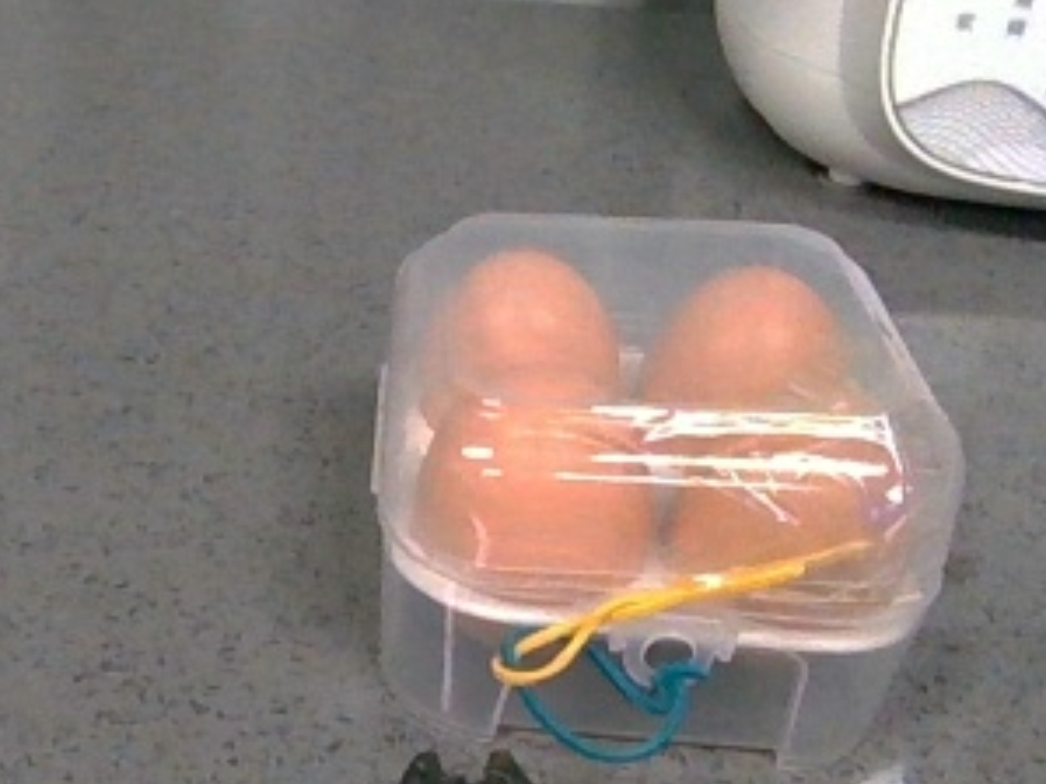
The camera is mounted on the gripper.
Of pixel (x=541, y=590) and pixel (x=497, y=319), pixel (x=497, y=319) is higher.
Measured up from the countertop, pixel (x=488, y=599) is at 30 millimeters.
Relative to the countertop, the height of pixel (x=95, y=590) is 0 millimeters.
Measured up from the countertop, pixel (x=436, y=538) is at 40 millimeters.
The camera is 177 millimeters above the countertop.
